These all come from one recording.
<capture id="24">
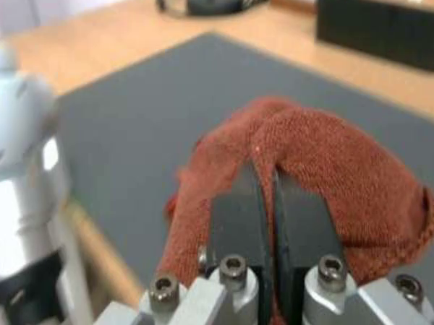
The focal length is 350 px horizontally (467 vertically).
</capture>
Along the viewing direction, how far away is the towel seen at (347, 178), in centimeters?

Around 13.0 cm.

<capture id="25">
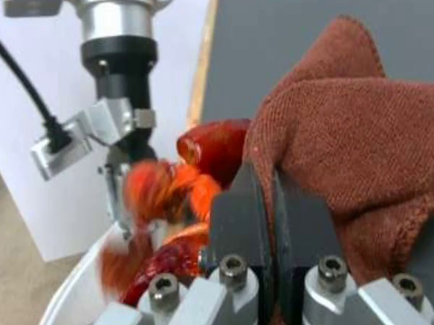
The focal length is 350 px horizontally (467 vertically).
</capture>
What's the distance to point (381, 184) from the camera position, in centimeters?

Around 13.2 cm.

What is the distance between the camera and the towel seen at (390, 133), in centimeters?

Its depth is about 13.3 cm.

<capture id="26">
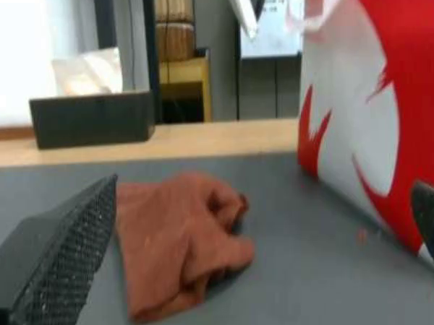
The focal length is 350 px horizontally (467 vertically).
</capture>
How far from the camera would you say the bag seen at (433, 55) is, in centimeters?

Roughly 26.2 cm.

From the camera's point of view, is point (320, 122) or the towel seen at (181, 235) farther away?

Point (320, 122), by depth.

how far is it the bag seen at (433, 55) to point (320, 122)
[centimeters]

17.2 cm or so.

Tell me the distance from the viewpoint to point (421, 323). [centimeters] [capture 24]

About 6.8 cm.

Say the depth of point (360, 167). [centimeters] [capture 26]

35.4 cm or so.

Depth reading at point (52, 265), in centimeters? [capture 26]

Maybe 8.3 cm.

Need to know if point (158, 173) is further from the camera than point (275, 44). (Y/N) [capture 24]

N

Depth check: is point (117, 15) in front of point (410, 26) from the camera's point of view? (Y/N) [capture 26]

N

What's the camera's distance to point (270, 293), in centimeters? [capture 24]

9.6 cm from the camera.

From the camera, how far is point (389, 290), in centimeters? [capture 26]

25.8 cm, roughly.

